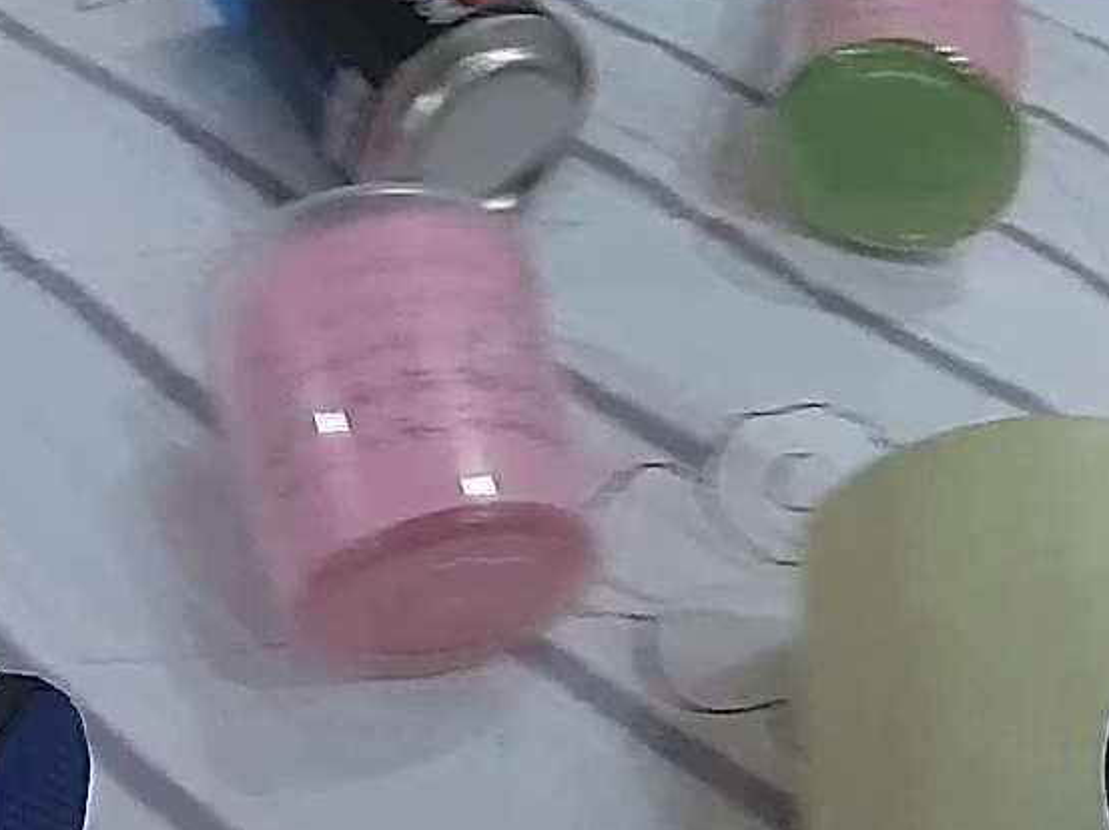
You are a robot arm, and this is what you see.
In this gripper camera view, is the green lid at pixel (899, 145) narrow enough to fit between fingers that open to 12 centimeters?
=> Yes
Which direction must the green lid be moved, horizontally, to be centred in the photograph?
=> left
